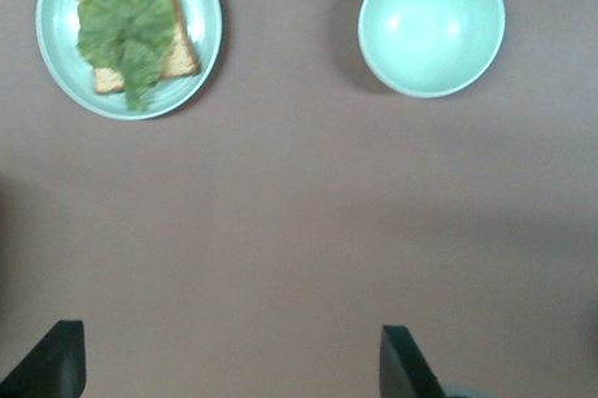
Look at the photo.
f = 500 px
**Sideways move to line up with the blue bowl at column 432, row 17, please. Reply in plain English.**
Just about 7.2 inches right.

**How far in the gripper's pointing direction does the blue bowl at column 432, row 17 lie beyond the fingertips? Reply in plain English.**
I'd say 14.5 inches.

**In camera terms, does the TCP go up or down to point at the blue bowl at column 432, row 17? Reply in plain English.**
Up, in the camera frame.

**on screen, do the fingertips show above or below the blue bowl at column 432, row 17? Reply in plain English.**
In the picture, the fingertips are below the blue bowl at column 432, row 17.

